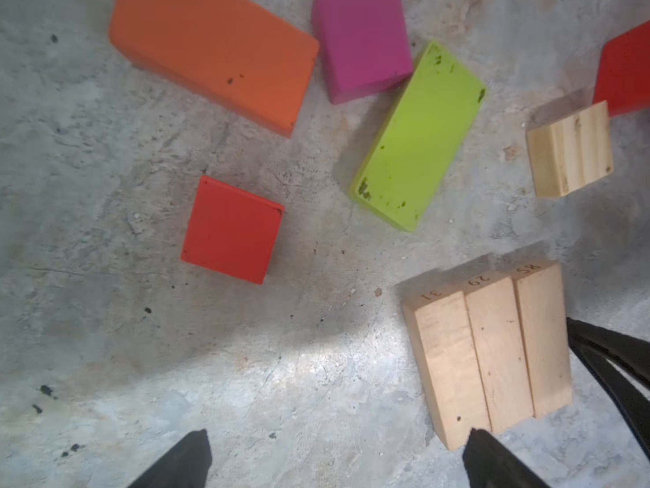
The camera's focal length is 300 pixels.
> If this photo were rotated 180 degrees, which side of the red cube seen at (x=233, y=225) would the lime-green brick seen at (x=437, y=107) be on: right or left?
left
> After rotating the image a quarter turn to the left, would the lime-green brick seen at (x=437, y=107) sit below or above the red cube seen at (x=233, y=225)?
above
